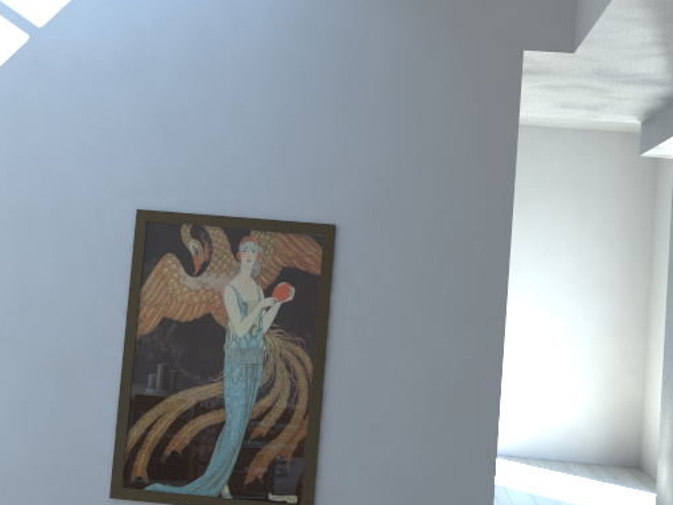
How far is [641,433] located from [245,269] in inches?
277

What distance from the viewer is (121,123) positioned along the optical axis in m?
4.35

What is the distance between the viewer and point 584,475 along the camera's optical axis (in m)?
9.79

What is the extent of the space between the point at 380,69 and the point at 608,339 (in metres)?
6.81

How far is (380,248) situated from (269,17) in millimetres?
946

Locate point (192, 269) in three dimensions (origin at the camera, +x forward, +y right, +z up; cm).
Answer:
(432, -53, -6)

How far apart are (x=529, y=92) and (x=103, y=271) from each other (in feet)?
6.66

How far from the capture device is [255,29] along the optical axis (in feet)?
14.2

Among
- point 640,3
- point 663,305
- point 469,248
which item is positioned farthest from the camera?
point 663,305

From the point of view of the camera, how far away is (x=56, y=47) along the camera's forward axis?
438 centimetres

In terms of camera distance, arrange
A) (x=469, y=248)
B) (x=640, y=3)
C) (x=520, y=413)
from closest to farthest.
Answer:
(x=640, y=3) < (x=469, y=248) < (x=520, y=413)

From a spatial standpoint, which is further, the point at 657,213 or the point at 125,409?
the point at 657,213

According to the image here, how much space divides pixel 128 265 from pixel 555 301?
6.85 metres

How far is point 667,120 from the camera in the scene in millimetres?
5175

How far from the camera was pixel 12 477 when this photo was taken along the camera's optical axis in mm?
4329

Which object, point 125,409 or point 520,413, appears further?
point 520,413

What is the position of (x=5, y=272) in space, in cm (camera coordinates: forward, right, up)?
(436, -123, -7)

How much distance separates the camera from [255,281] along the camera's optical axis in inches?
169

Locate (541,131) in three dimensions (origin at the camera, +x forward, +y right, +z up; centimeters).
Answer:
(1067, 185, 110)

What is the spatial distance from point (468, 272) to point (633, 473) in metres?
6.45

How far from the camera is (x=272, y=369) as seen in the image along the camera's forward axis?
169 inches

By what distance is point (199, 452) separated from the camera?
4291mm

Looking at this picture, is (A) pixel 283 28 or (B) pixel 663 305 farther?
(B) pixel 663 305
